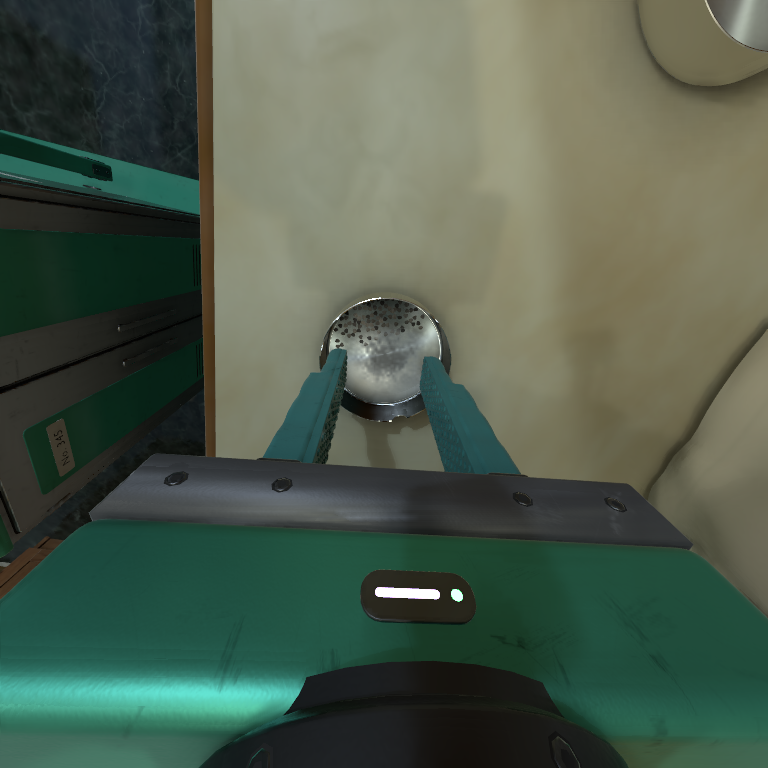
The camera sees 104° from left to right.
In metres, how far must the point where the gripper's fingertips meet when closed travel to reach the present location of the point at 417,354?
0.043

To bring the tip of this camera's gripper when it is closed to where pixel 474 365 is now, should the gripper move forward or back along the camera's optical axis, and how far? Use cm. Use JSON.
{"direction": "forward", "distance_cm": 3.8}

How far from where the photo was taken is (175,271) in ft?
1.792

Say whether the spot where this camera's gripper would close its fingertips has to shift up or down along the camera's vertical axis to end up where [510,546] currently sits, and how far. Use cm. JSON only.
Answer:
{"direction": "down", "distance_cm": 4.3}

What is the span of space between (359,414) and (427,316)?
9.3 cm

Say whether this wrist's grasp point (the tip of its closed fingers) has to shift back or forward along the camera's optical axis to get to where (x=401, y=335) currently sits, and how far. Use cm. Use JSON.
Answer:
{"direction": "forward", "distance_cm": 2.5}

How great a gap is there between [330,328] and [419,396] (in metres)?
0.092

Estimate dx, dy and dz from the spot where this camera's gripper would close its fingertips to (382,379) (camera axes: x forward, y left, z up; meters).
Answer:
(0.040, 0.002, -0.007)

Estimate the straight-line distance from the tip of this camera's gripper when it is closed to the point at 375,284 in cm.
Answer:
6.4

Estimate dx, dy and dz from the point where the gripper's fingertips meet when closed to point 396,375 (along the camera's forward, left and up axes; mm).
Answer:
(39, -10, -4)

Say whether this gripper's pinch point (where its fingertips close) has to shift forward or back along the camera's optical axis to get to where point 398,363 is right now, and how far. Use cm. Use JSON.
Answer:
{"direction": "forward", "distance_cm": 3.3}

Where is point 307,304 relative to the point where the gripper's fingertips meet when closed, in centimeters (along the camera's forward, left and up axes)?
(1.6, 5.8, 4.9)

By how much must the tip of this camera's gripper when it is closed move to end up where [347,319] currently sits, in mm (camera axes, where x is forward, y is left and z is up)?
(19, 28, 39)

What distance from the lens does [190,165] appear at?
824mm

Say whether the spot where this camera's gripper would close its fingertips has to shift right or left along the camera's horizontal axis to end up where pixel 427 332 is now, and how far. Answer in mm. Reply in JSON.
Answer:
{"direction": "right", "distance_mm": 34}

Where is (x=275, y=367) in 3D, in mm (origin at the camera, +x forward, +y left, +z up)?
(244, 89, 14)

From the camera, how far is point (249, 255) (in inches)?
8.24

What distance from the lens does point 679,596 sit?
0.054 meters

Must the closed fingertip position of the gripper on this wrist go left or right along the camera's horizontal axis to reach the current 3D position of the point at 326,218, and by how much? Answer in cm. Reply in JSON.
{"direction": "left", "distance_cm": 3.9}
